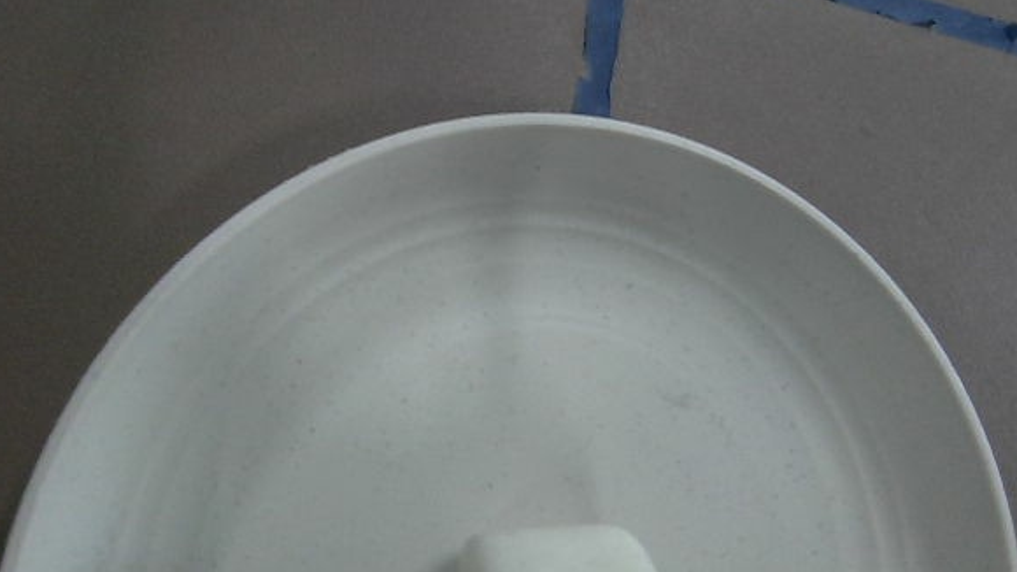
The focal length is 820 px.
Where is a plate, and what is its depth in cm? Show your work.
Location: (490, 321)
Edge pixels: (79, 386), (961, 386)
Size in pixels = 961 − 79 = 882 px
Physical size ≈ 18.3 cm
Depth = focal length × physical size / size in pixels = 820 × 18.3 / 882 = 17.0 cm
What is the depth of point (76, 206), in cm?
17.2
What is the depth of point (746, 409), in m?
0.194
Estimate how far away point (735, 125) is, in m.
0.216
